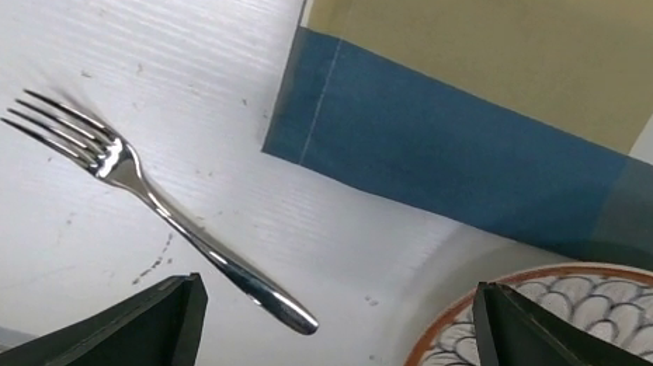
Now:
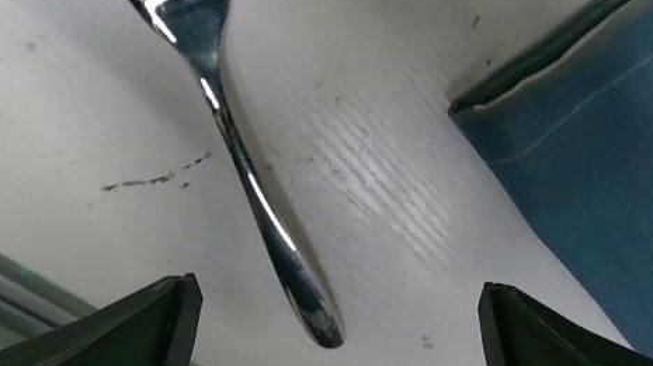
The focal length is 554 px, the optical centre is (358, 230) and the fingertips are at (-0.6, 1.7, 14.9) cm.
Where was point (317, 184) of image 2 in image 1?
[231, 225]
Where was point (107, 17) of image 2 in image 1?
[91, 190]
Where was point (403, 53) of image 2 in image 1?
[223, 134]
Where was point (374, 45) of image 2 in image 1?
[207, 138]
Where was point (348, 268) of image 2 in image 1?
[283, 269]
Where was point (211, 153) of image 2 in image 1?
[171, 235]
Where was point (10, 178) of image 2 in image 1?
[89, 300]
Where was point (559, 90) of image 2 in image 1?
[293, 109]
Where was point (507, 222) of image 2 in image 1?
[345, 193]
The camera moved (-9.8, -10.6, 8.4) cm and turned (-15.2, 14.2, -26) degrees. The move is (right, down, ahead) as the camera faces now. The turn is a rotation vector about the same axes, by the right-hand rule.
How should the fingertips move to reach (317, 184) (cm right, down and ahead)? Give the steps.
Same point in image 1: (231, 225)
Lens distortion: small
Corrected for the turn = (231, 225) rotated by (15.2, -14.2, 26) degrees = (121, -28)
Shift in y = -28 - 184 = -212 px
Pixels from centre = -28 - 230 = -258 px
Depth = (focal length * move down - pixels from centre * move ahead) / shift = (554 * (-10.6) - (-258) * 8.4) / (-212) = (-5872.4 - (-2167.2)) / (-212) = -3705.2 / (-212) = 17.5 cm
Right of the camera = (x - centre x) * depth / focal length = (317 - 358) * 17.5 / 554 = -1.3 cm
Down from the camera = (y - centre y) * depth / focal length = (184 - 230) * 17.5 / 554 = -1.5 cm
From the fingertips = (right, down, depth) - fingertips = (-1.3, -1.5, 17.5) - (-0.6, 1.7, 14.9) = (-0.7, -3.2, 2.6) cm
Would the fingertips close on that exact spot? no
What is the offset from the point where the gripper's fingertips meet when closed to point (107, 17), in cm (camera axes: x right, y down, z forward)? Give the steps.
Same point in image 1: (91, 190)
Lens distortion: small
Corrected for the turn = (91, 190) rotated by (15.2, -14.2, 26) degrees = (-41, -167)
Shift in y = -167 - 17 = -184 px
Pixels from centre = -167 - 230 = -397 px
Depth = (focal length * move down - pixels from centre * move ahead) / shift = (554 * (-10.6) - (-397) * 8.4) / (-184) = (-5872.4 - (-3334.8)) / (-184) = -2537.6 / (-184) = 13.8 cm
Right of the camera = (x - centre x) * depth / focal length = (107 - 358) * 13.8 / 554 = -6.3 cm
Down from the camera = (y - centre y) * depth / focal length = (17 - 230) * 13.8 / 554 = -5.3 cm
From the fingertips = (right, down, depth) - fingertips = (-6.3, -5.3, 13.8) - (-0.6, 1.7, 14.9) = (-5.7, -7.0, -1.1) cm
Would the fingertips close on that exact spot? no
